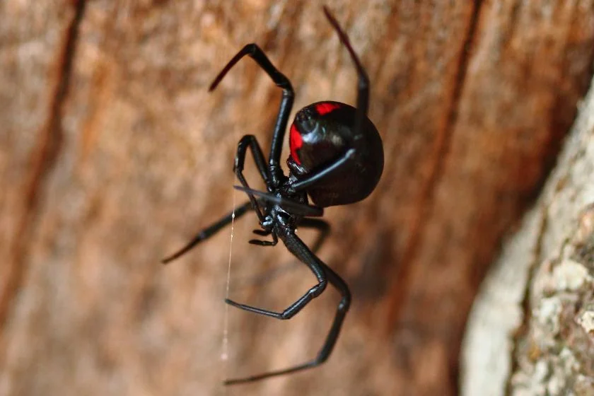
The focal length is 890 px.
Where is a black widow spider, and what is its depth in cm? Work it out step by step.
Location: (312, 173)
Endpoints: (278, 374), (327, 9)
Size in the image = sqrt((327 - 278)^2 + (374 - 9)^2) = 368 px
Actual size: about 3.6 cm
Distance = focal length * actual size / size in the image = 890 * 3.6 / 368 = 8.7 cm
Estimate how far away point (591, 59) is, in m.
0.091
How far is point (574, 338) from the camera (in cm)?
8.5
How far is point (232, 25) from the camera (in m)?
0.091
